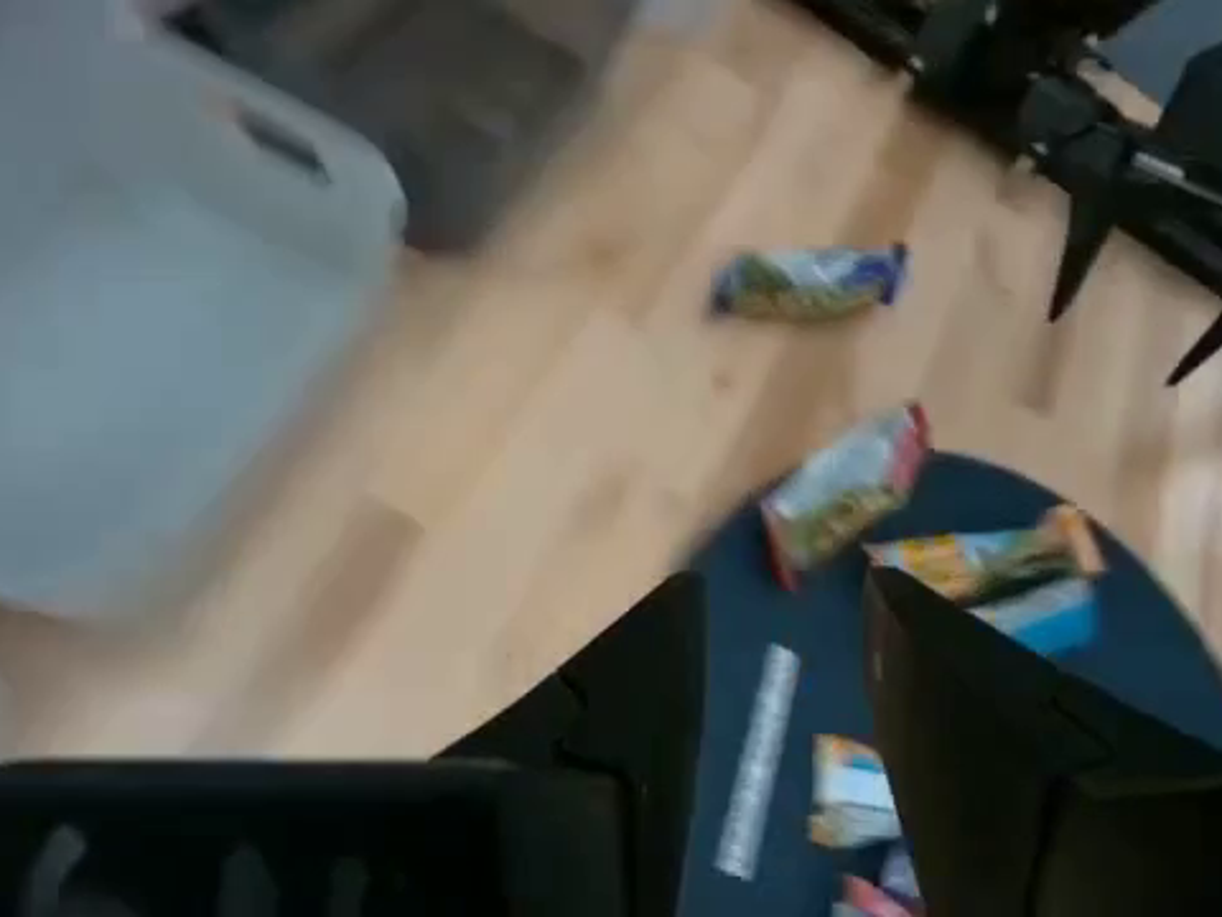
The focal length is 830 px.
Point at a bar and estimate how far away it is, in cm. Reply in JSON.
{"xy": [843, 492], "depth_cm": 40.0}
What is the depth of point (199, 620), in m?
0.302
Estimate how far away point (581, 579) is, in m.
0.361
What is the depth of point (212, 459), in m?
0.323
